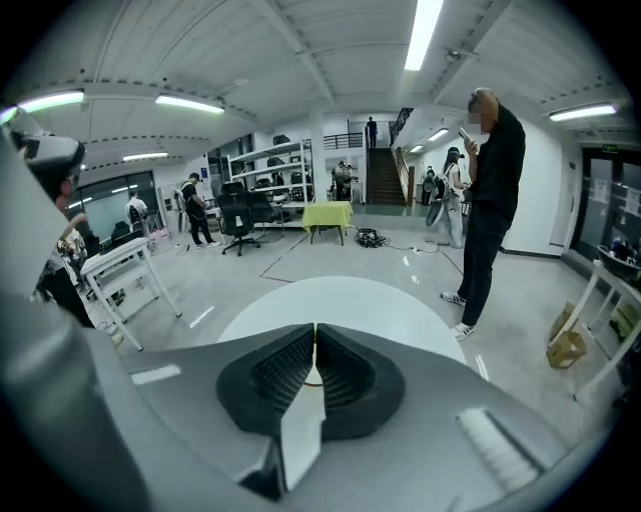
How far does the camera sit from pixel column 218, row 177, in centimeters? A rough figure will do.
Pixel column 218, row 177 sits about 457 centimeters away.
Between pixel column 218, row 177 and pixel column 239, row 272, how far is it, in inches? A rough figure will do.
About 178 inches, straight-line.
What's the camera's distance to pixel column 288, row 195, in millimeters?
Somewhere near 3725 millimeters.
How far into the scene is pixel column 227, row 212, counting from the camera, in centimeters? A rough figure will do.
Approximately 254 centimeters.
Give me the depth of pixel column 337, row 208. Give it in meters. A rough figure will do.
Close to 2.61 meters.
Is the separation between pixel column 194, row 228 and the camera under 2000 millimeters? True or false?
false
